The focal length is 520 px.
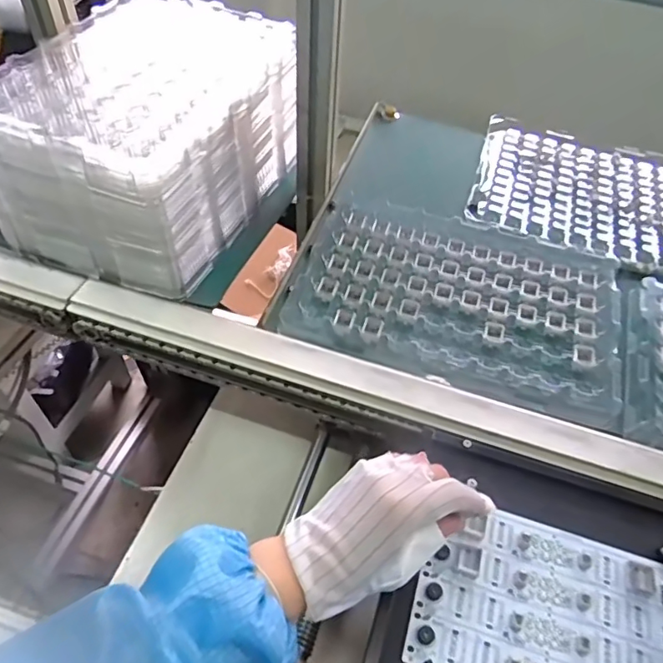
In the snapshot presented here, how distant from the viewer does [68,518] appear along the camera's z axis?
3.501 ft

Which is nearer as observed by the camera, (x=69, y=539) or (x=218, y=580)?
(x=218, y=580)

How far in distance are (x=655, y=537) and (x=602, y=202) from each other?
1.419ft

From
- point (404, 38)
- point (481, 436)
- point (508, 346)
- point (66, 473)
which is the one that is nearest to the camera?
point (481, 436)

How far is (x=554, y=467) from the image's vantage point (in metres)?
0.455

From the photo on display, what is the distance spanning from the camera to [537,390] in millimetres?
495

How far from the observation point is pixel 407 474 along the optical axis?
0.353 meters

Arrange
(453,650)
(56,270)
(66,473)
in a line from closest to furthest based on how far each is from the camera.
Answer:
1. (453,650)
2. (56,270)
3. (66,473)

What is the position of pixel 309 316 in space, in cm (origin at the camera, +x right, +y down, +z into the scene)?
(-2.2, -1.6, 53.3)

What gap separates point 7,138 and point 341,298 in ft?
1.108

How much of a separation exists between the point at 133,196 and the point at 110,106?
0.119 m

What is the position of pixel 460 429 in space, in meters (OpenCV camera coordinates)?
(0.118, 0.089, 0.474)

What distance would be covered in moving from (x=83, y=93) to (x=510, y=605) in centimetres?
60.0

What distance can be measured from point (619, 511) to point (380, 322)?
27.0 cm

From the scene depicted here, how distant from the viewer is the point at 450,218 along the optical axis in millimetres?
610

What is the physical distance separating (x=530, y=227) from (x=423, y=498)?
424 mm

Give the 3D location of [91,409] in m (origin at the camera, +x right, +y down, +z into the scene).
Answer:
(-0.584, 0.190, 1.297)

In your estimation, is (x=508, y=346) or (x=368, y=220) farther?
(x=368, y=220)

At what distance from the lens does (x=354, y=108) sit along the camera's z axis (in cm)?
91.4

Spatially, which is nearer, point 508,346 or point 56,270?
point 508,346

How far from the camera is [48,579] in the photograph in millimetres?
1019

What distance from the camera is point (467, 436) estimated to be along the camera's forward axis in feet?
1.538

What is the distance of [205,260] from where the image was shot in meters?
0.581
